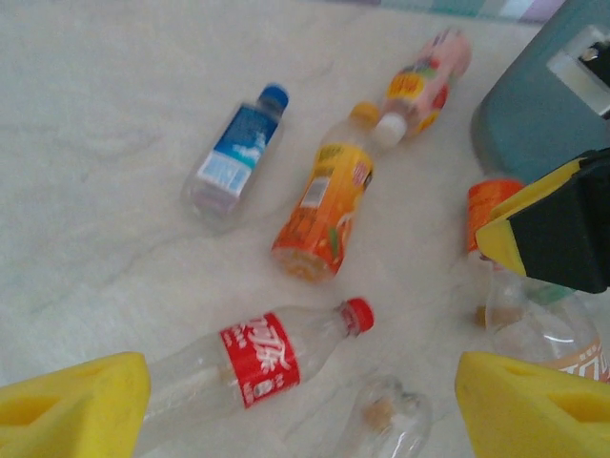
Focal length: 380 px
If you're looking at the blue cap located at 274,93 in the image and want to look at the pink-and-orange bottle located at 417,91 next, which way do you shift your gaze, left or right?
Right.

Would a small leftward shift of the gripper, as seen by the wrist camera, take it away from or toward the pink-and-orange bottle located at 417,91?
Away from.

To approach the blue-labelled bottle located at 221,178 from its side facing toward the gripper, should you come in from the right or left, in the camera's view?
Right.

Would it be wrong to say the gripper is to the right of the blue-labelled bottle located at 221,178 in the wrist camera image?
No.

